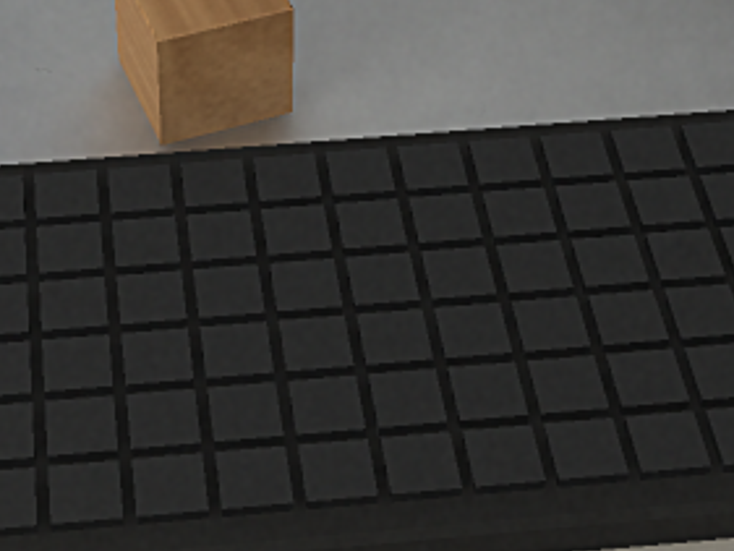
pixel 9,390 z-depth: 49.1 centimetres
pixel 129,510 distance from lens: 47.3 centimetres
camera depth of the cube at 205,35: 55.1 centimetres
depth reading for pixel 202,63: 55.7 centimetres
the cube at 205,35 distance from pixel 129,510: 14.0 centimetres
